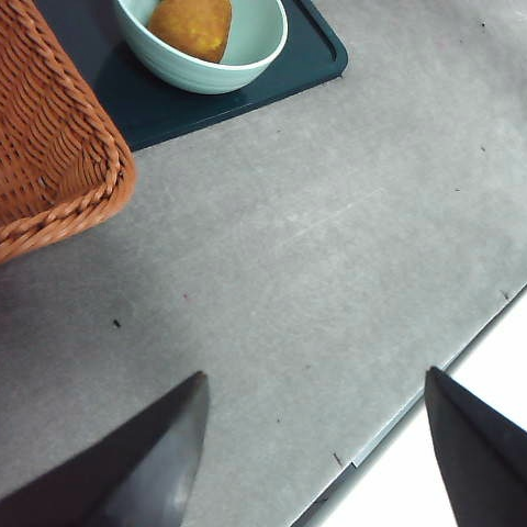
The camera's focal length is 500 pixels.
Operator question: how far should I jog the arm left/right and up/down to center on the bowl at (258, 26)? (in inches) Answer in JSON. Positive means left and up.
Answer: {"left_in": 1.9, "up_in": 4.2}
Along the gripper's forward direction, how far do the fingertips have left to the bowl? (in inches) Answer in JSON.
Answer: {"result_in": 12.6}
Is the fingertip distance to the wicker basket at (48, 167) shorter than 20 in? Answer in JSON.
Answer: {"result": true}
